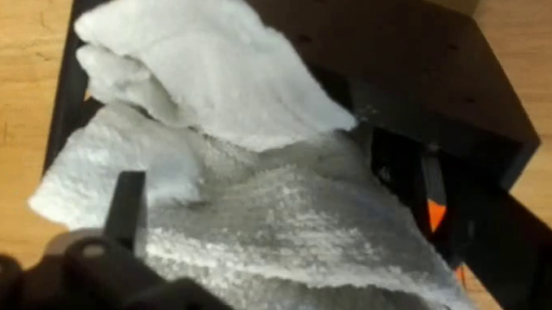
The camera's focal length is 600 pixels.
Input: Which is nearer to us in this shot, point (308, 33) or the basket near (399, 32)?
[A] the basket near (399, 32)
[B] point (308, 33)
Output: [B] point (308, 33)
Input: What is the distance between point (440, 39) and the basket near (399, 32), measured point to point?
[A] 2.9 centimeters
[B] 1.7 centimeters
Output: [B] 1.7 centimeters
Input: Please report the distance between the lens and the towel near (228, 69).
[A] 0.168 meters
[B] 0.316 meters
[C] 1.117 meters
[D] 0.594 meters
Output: [A] 0.168 meters
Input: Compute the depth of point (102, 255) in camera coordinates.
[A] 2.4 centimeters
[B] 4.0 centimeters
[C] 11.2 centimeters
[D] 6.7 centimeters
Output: [C] 11.2 centimeters
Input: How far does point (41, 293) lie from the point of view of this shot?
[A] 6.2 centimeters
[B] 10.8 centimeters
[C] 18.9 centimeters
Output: [B] 10.8 centimeters
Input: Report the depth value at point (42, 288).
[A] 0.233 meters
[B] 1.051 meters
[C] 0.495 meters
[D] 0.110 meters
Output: [D] 0.110 meters
